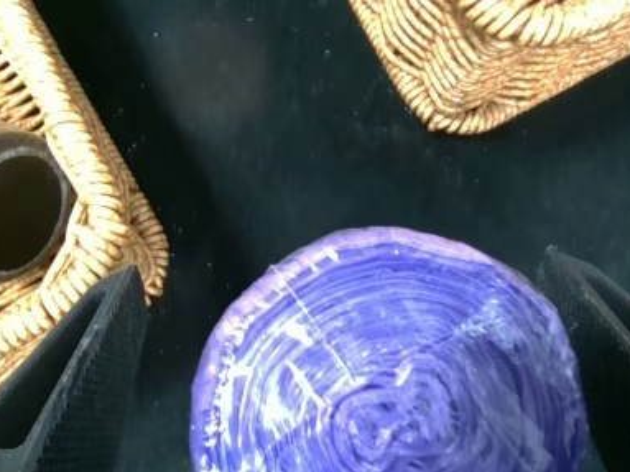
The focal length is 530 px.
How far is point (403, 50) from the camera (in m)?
0.19
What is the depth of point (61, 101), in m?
0.13
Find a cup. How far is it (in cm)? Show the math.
Position in the image: (389, 400)
Edges: (191, 407), (582, 402)
Apparent size = sqrt((582 - 191)**2 + (407 - 402)**2) = 391 px
True size ~ 6.3 cm
Distance from the camera = focal length * true size / apparent size = 530 * 6.3 / 391 = 8.5 cm
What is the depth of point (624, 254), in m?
0.20
